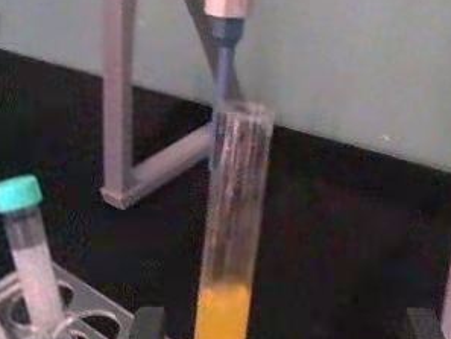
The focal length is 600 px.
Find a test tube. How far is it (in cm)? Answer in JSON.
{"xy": [246, 125], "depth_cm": 18.2}
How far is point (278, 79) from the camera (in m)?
0.554
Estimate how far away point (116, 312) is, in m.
0.269
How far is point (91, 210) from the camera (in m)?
0.474
